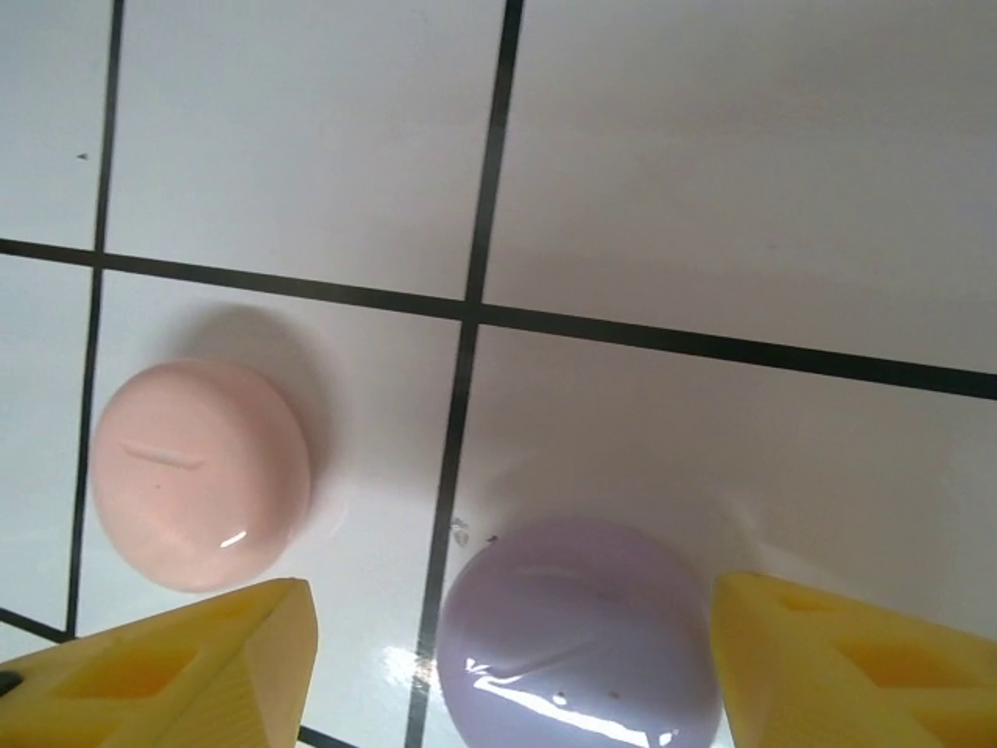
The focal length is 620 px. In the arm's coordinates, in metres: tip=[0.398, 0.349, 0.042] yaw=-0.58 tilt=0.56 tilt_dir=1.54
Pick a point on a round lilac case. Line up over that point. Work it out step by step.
Round lilac case: at (572, 642)
Spot straight below the gripper: (525, 591)
Error right in the picture ≈ 0.008 m
Error up in the picture ≈ -0.008 m
Picture right, in the arm's axes = (cos(yaw), sin(yaw)) = (cos(-0.58), sin(-0.58)) = (0.836, -0.548)
Picture up, in the arm's axes = (-sin(yaw), cos(yaw)) = (0.548, 0.836)
Move = error right × picture right + error up × picture up = 0.008 × (0.836, -0.548) + (-0.008) × (0.548, 0.836) = (0.002, -0.011) m
Goal = tip + move = (0.398, 0.349) + (0.002, -0.011) = (0.400, 0.338) m
Length of the move = √(0.002² + (-0.011)²) = 0.011 m
Lined up before moving (within 0.02 m)? 0.011 < 0.02, so yes
